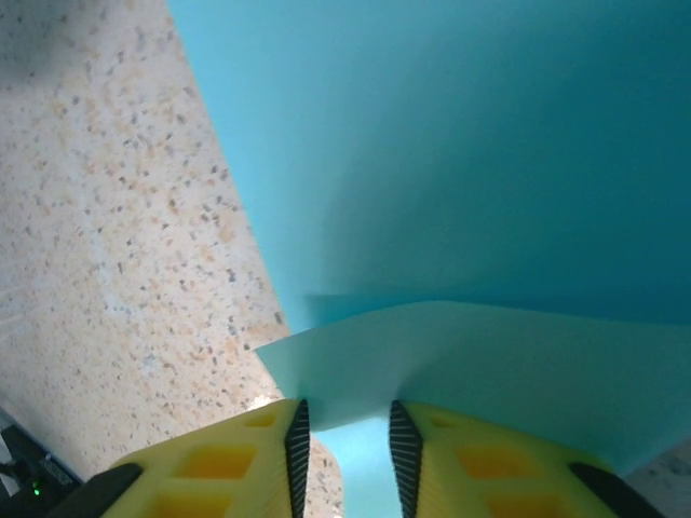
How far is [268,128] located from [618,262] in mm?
65

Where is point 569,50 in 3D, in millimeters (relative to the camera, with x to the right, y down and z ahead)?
(28, -27, 52)

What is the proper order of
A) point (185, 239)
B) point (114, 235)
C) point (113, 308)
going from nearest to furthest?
1. point (185, 239)
2. point (114, 235)
3. point (113, 308)

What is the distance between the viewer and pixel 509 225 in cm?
6.4

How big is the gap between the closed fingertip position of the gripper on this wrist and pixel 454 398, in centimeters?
2.6

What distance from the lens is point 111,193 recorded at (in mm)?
129

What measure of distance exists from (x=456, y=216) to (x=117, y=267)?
123 millimetres

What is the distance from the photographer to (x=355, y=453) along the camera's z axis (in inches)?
3.99

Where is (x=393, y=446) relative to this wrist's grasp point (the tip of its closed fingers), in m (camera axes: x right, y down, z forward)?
(0.009, 0.005, -0.003)

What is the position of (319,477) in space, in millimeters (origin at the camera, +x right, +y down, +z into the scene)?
(-8, 61, 120)

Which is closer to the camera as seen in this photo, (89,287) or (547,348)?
(547,348)

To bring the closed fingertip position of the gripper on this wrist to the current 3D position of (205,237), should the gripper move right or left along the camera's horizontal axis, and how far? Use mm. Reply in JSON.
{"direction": "left", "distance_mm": 38}

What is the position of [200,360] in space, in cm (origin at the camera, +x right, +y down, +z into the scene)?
(-4.7, 3.1, 13.5)

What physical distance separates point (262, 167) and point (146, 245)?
0.060 meters

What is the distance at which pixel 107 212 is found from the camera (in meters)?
0.135

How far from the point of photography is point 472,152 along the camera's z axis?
63mm

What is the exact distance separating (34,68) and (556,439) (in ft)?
0.554

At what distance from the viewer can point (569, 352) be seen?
0.063m

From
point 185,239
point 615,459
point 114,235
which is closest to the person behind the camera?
point 615,459

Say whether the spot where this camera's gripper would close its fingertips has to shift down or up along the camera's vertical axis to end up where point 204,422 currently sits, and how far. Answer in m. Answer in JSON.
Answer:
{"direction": "down", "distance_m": 0.022}

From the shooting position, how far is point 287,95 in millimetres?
79

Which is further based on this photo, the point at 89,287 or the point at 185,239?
the point at 89,287

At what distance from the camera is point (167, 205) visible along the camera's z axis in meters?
0.114

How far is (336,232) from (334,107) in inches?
0.92

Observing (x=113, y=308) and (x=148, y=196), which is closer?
(x=148, y=196)

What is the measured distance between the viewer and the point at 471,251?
0.069 meters

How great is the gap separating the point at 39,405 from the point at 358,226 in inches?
12.57
